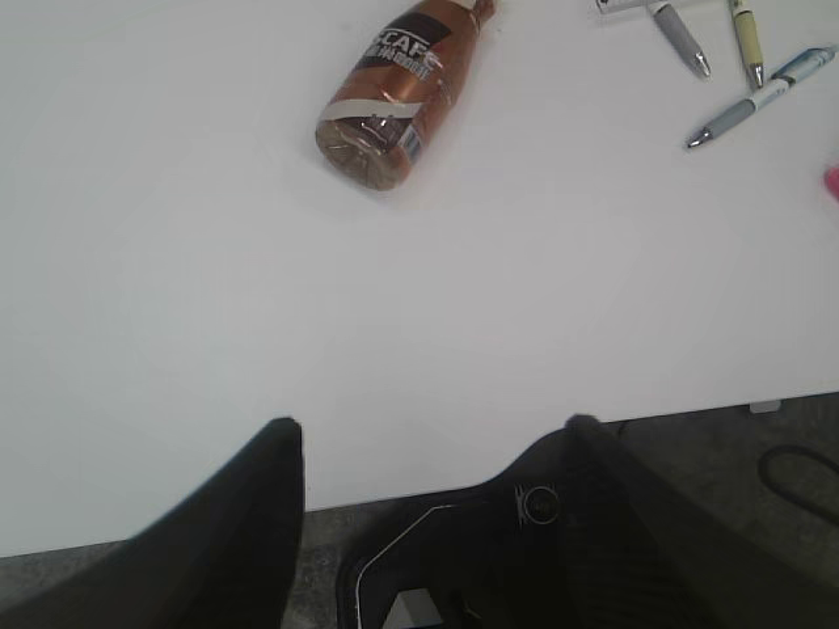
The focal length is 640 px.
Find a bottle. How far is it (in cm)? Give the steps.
Position in the image: (391, 104)
Endpoints: (367, 51), (450, 108)
Size in pixels = √((450 − 367)² + (108 − 51)²) = 101 px
Actual size ≈ 5.5 cm
Depth = focal length × actual size / size in pixels = 640 × 5.5 / 101 = 34.9 cm
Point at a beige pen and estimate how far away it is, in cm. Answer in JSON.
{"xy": [753, 49], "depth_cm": 44.3}
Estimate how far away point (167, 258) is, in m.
0.362
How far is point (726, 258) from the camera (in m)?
0.415
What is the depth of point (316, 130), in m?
0.354
